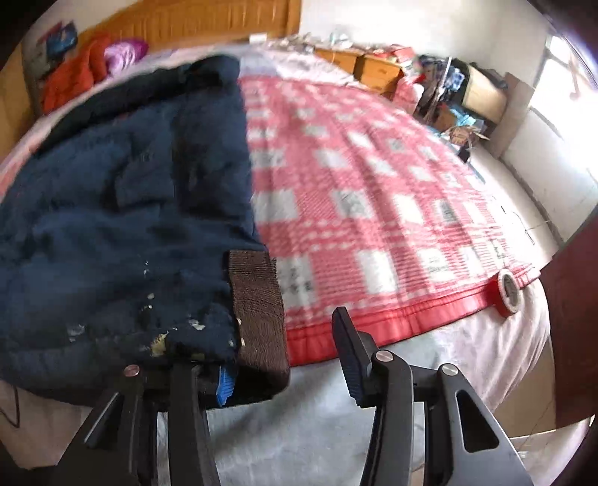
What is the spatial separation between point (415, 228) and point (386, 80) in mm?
2165

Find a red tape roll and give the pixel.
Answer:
[508, 289]

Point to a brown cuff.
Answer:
[257, 314]

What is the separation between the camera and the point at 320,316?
0.555ft

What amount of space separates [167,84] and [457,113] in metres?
2.30

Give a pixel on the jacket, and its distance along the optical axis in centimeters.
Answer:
(123, 209), 17.8 centimeters

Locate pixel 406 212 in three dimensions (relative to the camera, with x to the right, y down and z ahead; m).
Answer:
(0.133, -0.046, 0.244)

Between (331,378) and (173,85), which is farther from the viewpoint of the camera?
(173,85)

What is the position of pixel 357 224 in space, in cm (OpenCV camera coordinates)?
(6.4, -2.7, 22.0)

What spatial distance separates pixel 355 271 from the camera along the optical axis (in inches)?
7.57

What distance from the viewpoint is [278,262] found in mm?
189

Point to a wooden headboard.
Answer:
[194,22]

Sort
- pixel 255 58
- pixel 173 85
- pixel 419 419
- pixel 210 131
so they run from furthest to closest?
1. pixel 255 58
2. pixel 173 85
3. pixel 210 131
4. pixel 419 419

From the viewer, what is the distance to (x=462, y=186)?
31.5 cm

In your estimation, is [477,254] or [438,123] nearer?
[477,254]

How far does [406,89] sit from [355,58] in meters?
0.58

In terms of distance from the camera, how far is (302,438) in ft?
0.37

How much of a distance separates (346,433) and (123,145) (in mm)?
392

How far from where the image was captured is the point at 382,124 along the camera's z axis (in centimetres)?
40.5

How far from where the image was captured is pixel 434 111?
5.535 ft

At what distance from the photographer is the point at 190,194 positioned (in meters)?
0.20
